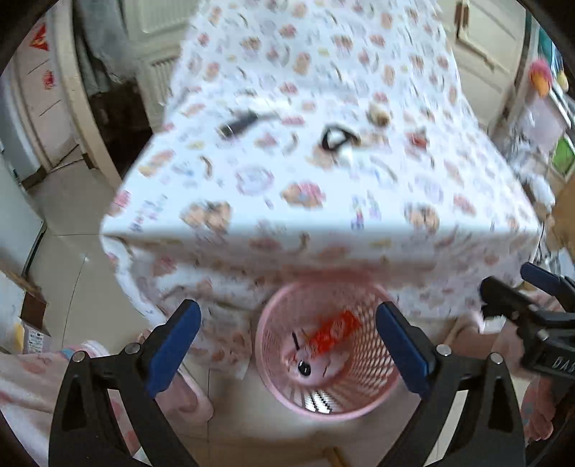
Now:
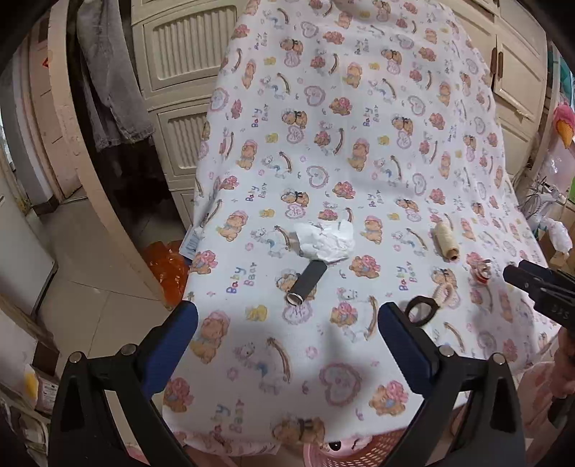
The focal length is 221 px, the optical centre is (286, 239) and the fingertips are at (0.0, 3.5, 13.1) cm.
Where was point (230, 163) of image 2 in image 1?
[197, 78]
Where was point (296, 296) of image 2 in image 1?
[227, 129]
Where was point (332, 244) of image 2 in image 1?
[263, 103]
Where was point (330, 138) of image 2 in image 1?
[279, 55]
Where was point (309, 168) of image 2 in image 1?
[261, 77]
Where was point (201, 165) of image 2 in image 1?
[173, 77]
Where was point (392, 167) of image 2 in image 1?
[332, 73]
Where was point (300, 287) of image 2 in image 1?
[231, 126]
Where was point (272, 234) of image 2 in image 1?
[222, 111]
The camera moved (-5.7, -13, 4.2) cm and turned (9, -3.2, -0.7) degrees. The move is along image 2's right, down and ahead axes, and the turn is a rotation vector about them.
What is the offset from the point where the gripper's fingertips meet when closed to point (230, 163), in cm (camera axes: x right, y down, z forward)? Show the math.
Same point in image 1: (197, 78)
Lens distortion: too large to triangulate
Depth: about 30.8 cm
Right of the camera: about -8.3 cm
Down from the camera: about -11.4 cm
From the fingertips = (right, down, depth) - fingertips = (-8.3, -11.4, 30.8) - (0.0, 3.5, 13.1) = (-8.3, -14.9, 17.7) cm
Between the fingers? no
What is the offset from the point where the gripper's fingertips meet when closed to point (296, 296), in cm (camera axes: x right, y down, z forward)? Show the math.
Same point in image 1: (227, 129)
Lens distortion: too large to triangulate
Depth: about 18.1 cm
Right of the camera = (x - centre x) * depth / focal length = (296 - 286) * 18.1 / 221 = 0.8 cm
Down from the camera = (y - centre y) * depth / focal length = (296 - 239) * 18.1 / 221 = 4.7 cm
From the fingertips = (right, down, depth) - fingertips = (0.8, 4.7, 18.1) - (0.0, 3.5, 13.1) = (0.8, 1.2, 5.0) cm
Between the fingers? no
